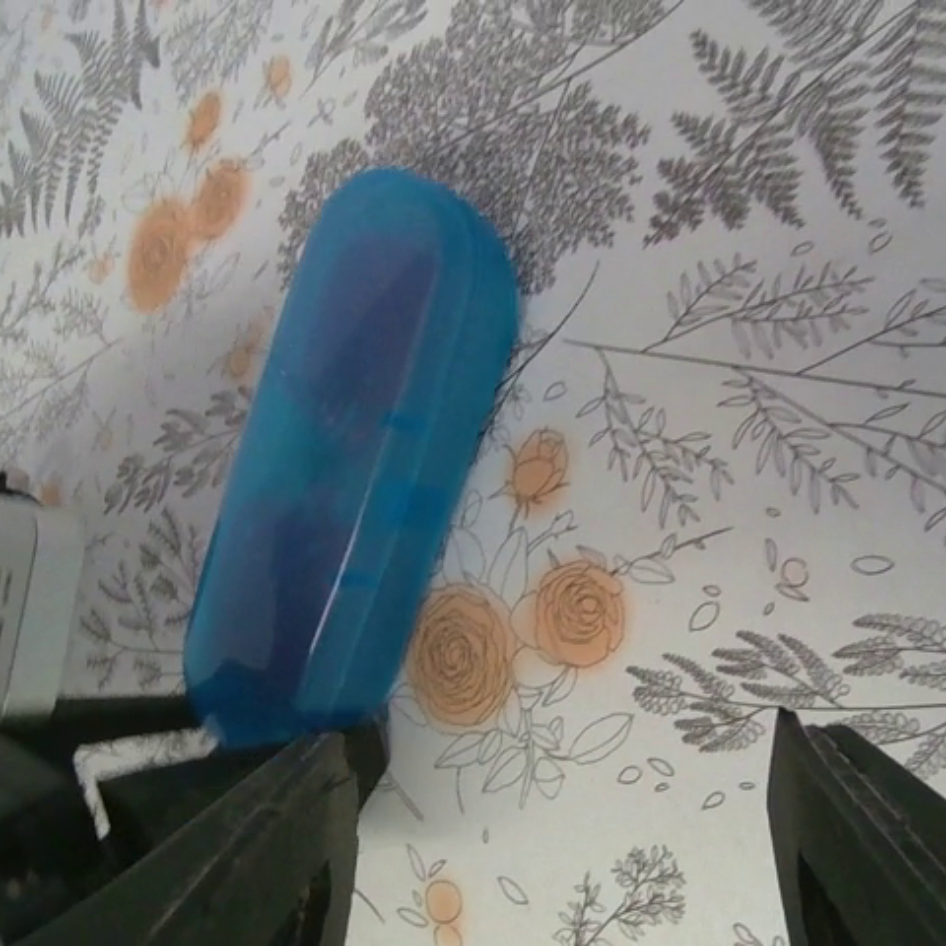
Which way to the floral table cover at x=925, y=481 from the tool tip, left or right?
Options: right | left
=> right
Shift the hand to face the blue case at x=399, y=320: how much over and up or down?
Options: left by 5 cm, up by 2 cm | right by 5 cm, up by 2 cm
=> left by 5 cm, up by 2 cm
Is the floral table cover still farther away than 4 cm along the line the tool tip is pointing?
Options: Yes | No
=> Yes
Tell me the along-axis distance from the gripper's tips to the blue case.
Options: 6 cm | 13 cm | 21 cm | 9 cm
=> 13 cm
